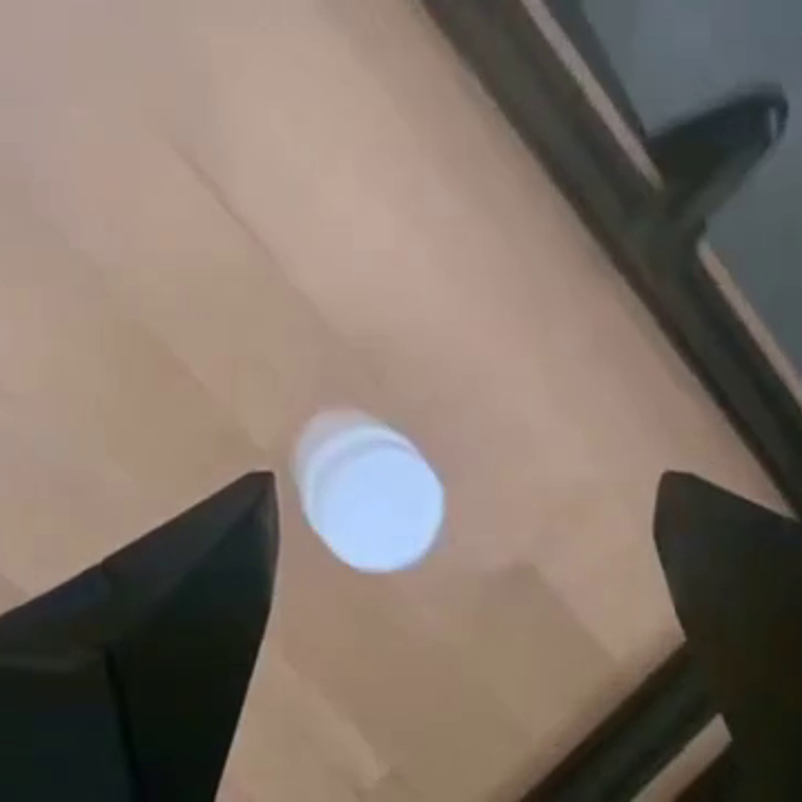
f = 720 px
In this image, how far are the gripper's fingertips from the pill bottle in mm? 107 mm
